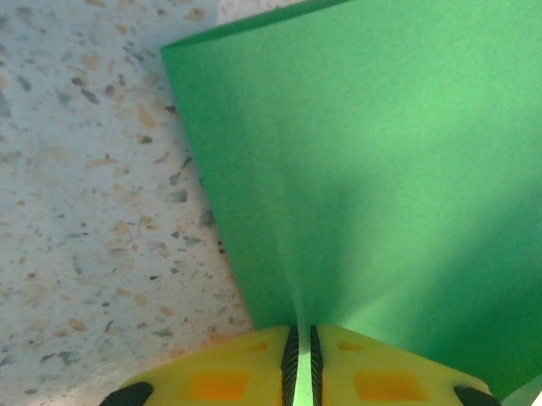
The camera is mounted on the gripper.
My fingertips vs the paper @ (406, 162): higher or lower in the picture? Lower
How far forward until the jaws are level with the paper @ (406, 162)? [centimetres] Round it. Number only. 1
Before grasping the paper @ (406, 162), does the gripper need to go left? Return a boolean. False
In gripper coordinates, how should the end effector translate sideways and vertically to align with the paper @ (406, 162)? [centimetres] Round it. right 2, up 4
